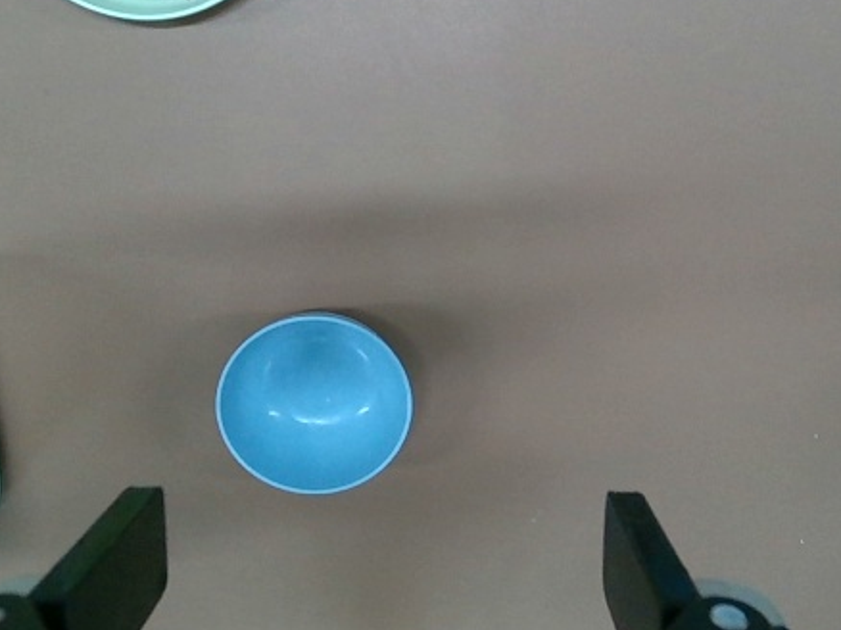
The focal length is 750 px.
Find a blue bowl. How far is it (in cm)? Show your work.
Location: (312, 394)
Endpoints: (217, 403), (411, 403)
Span in the image = 411 - 217 = 194 px
Actual span ≈ 13.5 cm
Depth = focal length · actual span / span in the image = 750 · 13.5 / 194 = 52.2 cm
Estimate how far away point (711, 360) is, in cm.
58.3
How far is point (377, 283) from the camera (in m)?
0.553
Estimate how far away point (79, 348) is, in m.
0.551
